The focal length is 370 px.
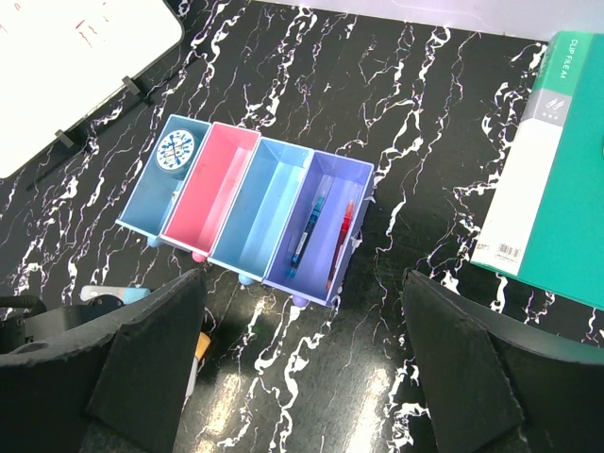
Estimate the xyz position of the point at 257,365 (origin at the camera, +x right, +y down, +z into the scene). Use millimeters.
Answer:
(-61, 170, 465)

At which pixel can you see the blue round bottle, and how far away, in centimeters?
[176, 149], 48.8 centimeters

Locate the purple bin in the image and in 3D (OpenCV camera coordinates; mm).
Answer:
(332,175), at (36, -73, 489)

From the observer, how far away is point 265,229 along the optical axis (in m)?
0.504

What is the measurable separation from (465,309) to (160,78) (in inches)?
26.29

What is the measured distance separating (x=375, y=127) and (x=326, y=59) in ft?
0.466

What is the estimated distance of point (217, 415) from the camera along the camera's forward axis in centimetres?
46.1

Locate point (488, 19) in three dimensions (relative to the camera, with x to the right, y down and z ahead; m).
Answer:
(0.243, -0.281, 0.486)

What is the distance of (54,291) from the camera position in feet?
1.876

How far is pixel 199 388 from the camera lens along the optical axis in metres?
0.476

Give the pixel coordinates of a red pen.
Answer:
[343,226]

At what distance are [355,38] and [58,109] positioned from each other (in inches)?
19.55

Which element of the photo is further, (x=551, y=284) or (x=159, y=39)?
(x=159, y=39)

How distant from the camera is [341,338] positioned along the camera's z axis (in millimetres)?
448

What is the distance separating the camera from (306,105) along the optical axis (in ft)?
1.786

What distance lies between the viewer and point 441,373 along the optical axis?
107 mm

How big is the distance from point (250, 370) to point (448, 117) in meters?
0.416

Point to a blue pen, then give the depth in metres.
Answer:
(309,231), 0.480 metres

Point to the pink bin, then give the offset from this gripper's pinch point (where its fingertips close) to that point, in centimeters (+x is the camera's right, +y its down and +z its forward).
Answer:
(212, 184), offset (-12.9, -8.4, 37.0)

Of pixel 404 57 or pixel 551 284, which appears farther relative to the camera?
pixel 404 57

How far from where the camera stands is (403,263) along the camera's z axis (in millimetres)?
452

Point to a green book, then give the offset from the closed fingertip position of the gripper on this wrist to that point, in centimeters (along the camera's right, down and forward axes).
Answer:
[557,170], offset (29.6, -9.0, 27.8)

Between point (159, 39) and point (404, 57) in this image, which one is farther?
point (159, 39)
